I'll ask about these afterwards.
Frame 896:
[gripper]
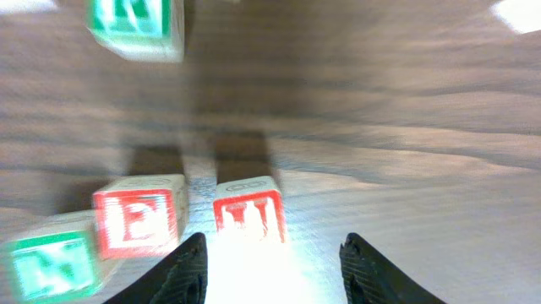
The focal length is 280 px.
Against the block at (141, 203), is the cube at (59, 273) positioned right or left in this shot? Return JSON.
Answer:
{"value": "left"}
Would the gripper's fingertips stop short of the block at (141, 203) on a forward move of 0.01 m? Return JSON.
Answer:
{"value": true}
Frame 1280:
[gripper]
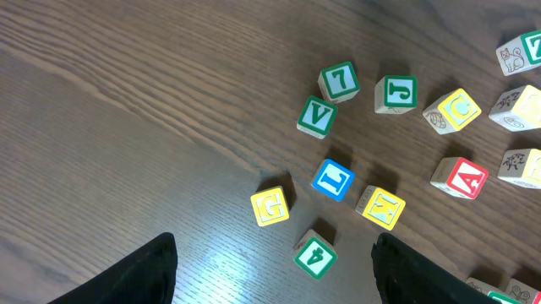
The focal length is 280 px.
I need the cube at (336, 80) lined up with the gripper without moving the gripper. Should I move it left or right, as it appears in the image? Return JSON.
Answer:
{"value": "left"}
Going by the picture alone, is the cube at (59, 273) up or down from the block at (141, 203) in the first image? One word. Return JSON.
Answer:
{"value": "down"}
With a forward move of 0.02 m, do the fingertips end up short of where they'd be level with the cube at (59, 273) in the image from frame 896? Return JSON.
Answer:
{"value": false}
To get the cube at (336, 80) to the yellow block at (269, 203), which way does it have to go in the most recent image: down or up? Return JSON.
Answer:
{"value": "down"}
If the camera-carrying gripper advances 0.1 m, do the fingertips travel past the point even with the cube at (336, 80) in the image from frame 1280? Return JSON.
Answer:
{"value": false}
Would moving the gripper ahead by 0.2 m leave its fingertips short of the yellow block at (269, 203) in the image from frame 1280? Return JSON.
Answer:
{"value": false}
